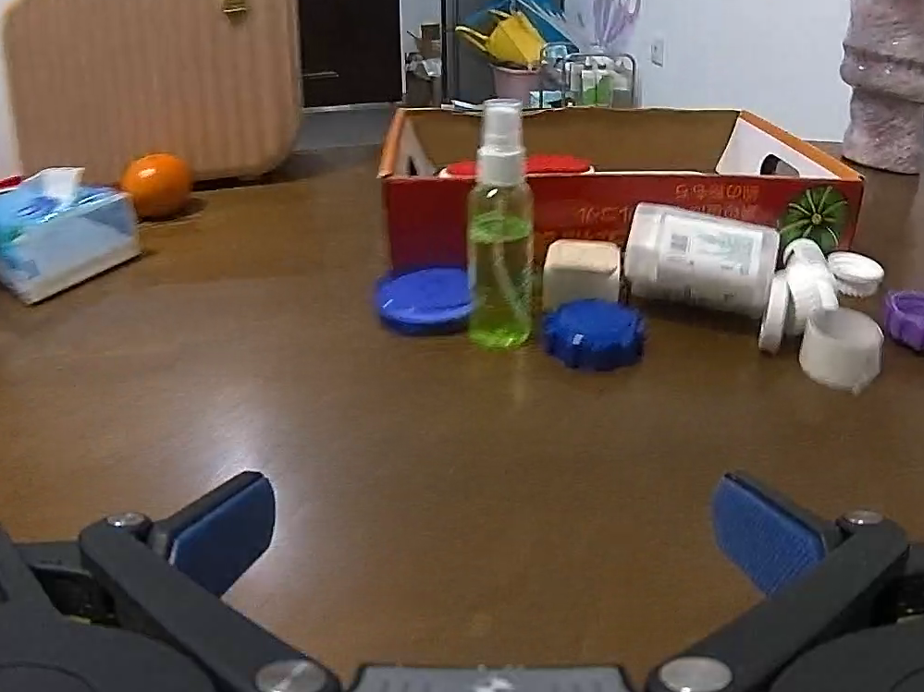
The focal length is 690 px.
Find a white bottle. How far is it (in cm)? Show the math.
Position in the image: (701, 260)
Opposite edges: (625, 247), (775, 273)
Size in pixels = √((775 - 625)² + (273 - 247)²) = 152 px
Actual size ≈ 8.3 cm
Depth = focal length × actual size / size in pixels = 690 × 8.3 / 152 = 37.7 cm
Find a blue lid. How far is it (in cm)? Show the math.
Position in the image: (595, 335)
Opposite edges: (541, 335), (645, 335)
Size in pixels = 645 - 541 = 104 px
Actual size ≈ 5.4 cm
Depth = focal length × actual size / size in pixels = 690 × 5.4 / 104 = 35.8 cm
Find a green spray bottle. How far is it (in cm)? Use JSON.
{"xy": [500, 246], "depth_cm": 34.3}
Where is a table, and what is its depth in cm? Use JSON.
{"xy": [408, 430], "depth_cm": 30.2}
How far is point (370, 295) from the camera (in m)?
0.42
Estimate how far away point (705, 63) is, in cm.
167.0
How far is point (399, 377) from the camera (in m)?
0.34
